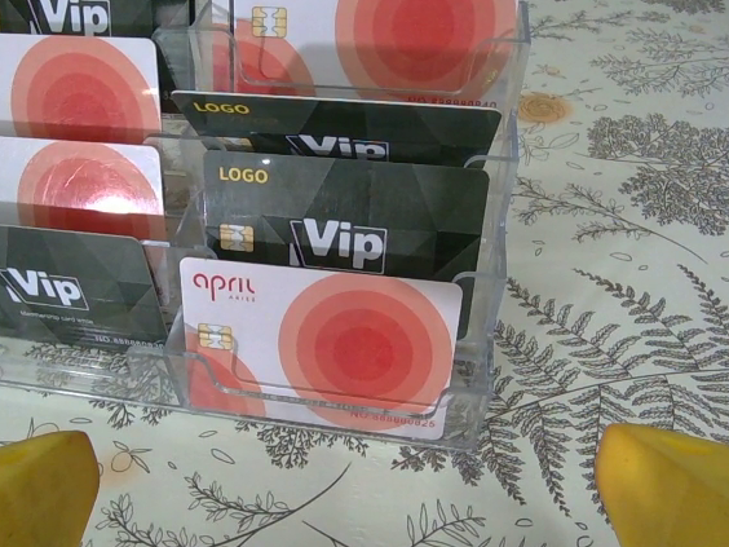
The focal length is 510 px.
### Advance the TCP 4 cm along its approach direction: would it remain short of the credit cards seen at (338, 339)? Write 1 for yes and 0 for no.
1

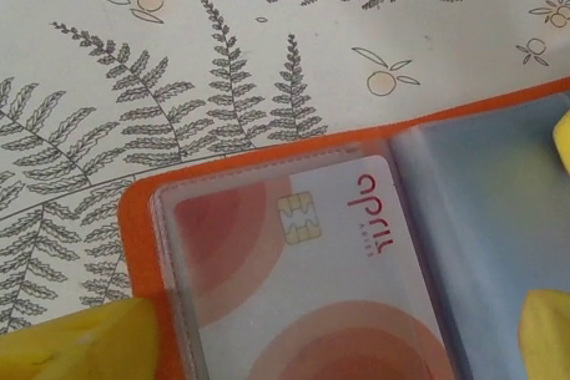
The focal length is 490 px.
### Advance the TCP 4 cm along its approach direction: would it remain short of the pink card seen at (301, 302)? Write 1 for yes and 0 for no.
0

